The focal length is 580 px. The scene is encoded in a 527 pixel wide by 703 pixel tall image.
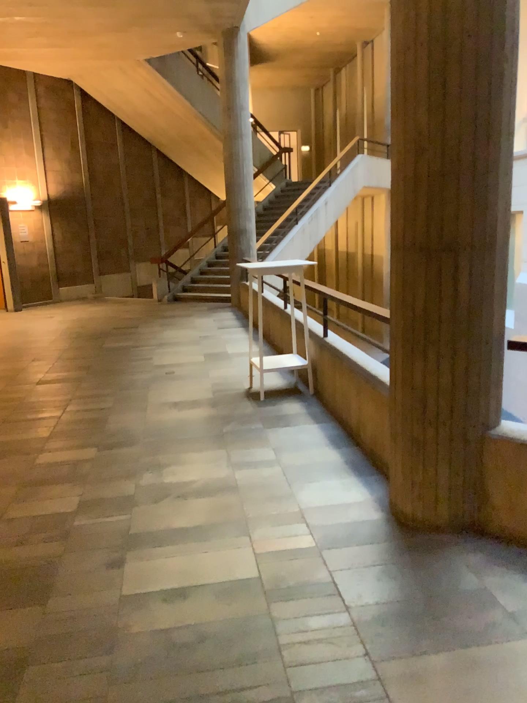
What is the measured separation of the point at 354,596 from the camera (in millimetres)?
2381

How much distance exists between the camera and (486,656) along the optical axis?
2037 mm

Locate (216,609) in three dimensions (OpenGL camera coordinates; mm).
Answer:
(-182, -1064, -2324)

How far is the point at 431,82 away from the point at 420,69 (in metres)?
0.08

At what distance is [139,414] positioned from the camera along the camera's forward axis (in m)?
4.76

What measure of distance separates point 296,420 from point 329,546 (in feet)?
6.00

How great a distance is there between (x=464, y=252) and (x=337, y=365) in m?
1.97

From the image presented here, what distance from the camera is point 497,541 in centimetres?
276

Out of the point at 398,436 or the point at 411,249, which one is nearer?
the point at 411,249

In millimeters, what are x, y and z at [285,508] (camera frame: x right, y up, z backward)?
(126, -890, -3148)

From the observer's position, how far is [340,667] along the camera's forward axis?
201 centimetres

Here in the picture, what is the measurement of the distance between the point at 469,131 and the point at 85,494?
2775 millimetres

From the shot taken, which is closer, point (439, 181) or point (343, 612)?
point (343, 612)

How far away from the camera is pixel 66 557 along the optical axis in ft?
9.00

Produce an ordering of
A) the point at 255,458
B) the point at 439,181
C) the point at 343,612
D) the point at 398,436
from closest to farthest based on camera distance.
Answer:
the point at 343,612
the point at 439,181
the point at 398,436
the point at 255,458

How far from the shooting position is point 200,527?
2.98 metres

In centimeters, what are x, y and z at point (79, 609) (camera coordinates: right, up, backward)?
(-74, -108, -236)

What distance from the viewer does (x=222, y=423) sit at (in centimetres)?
452

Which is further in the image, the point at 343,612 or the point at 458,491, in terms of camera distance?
the point at 458,491

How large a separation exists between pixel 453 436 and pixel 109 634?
1716 mm

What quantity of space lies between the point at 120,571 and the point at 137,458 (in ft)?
4.33

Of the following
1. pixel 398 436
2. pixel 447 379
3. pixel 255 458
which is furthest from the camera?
pixel 255 458

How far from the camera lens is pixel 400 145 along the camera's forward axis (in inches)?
103
